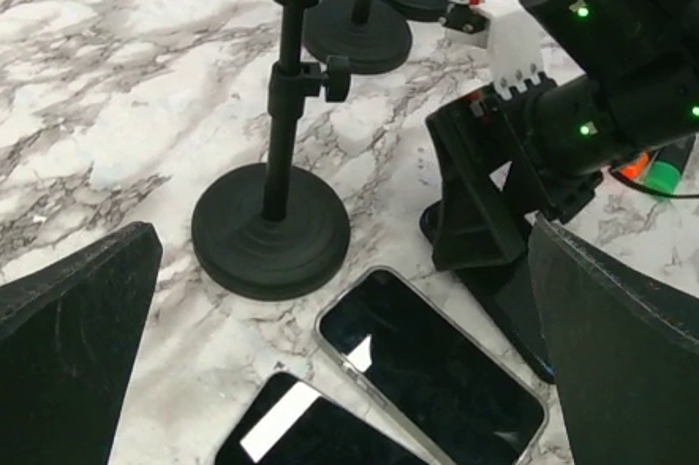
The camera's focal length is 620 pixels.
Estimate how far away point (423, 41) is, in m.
0.64
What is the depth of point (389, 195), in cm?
49.6
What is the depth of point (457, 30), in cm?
40.0
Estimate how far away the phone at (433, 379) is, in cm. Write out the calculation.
True size ~ 14.6 cm
Endpoints: (341, 299), (521, 456)
Apparent size = sqrt((521 - 341)**2 + (456 - 299)**2) = 239 px
Depth = focal length * true size / apparent size = 620 * 14.6 / 239 = 37.9 cm
